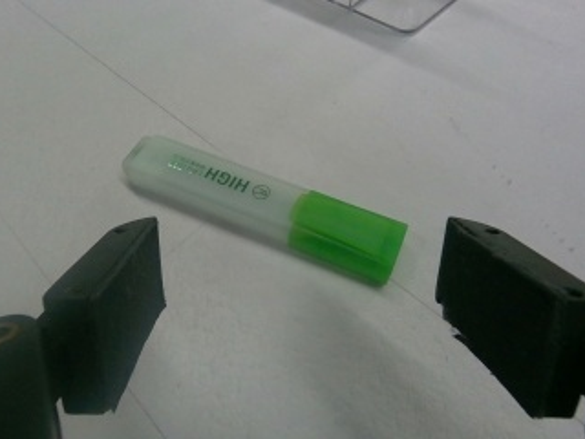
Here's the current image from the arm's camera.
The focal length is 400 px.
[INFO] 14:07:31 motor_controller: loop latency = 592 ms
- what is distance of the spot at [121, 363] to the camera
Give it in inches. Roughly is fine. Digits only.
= 3
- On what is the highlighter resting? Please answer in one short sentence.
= The highlighter is resting on a white surface.
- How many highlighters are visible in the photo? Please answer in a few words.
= One highlighter
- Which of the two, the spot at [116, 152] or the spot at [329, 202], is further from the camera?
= spot at [116, 152]
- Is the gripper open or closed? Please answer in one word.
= Open
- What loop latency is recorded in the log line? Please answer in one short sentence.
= The recorded loop latency is 592 ms.
